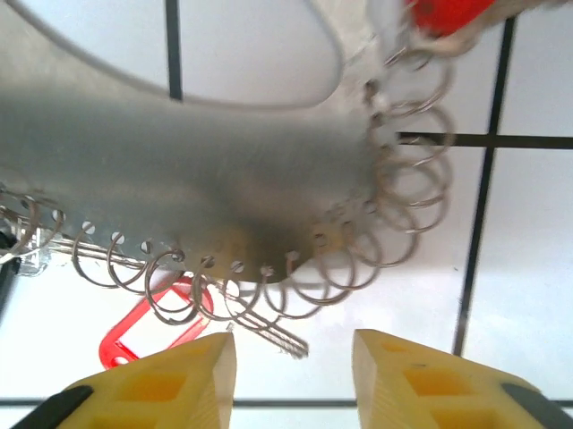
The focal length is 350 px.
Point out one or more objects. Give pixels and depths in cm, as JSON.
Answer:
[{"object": "red tag", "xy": [148, 326], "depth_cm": 12.5}, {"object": "silvery key", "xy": [277, 332], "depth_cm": 12.8}]

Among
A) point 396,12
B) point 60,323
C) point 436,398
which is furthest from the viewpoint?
point 60,323

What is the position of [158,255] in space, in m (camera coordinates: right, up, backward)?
(-0.039, -0.011, -0.109)

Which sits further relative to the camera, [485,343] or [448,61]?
[485,343]

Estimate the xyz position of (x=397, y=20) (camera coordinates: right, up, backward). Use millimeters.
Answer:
(33, 58, -103)

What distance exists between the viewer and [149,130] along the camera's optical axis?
0.349ft

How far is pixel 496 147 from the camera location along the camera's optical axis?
0.372ft

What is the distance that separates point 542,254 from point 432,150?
0.056m

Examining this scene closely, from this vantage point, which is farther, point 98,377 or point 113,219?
point 113,219

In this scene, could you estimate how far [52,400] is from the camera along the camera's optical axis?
6.0cm

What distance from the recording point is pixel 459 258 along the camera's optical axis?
0.123m

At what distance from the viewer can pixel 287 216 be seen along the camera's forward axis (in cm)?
10.9

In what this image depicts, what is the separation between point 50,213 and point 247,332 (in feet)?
0.247

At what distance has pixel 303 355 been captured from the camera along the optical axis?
13.0 cm

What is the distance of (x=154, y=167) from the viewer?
107mm

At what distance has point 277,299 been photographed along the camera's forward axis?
12.4cm

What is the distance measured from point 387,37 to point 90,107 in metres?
0.091

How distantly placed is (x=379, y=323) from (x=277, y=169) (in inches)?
2.66
